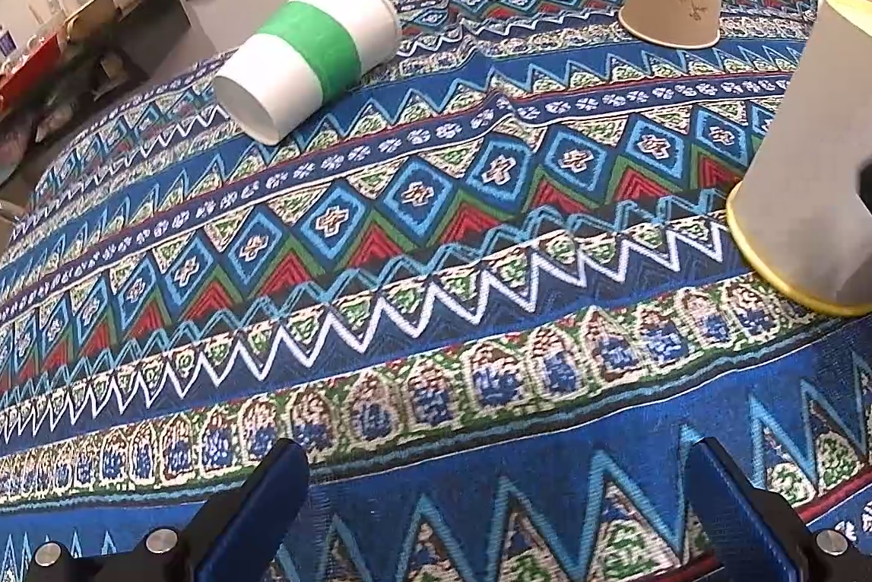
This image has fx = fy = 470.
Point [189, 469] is zero centimetres above the table.
